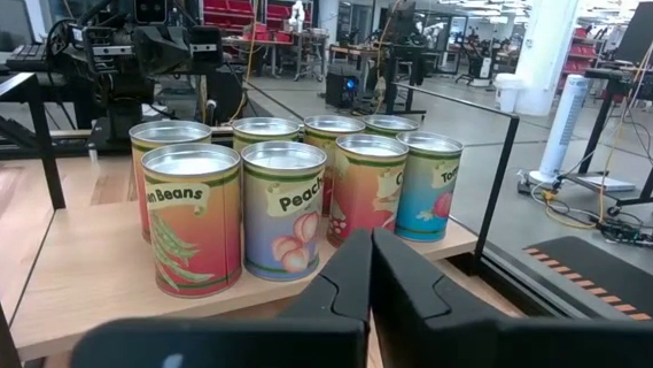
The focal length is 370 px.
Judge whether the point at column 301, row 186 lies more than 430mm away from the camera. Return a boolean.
False
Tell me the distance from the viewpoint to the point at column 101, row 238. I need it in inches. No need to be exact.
13in
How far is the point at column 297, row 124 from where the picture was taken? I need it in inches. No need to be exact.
15in
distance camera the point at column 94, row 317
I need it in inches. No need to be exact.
10in
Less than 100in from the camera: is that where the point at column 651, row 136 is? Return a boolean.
False
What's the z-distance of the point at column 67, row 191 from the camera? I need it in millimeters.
517mm
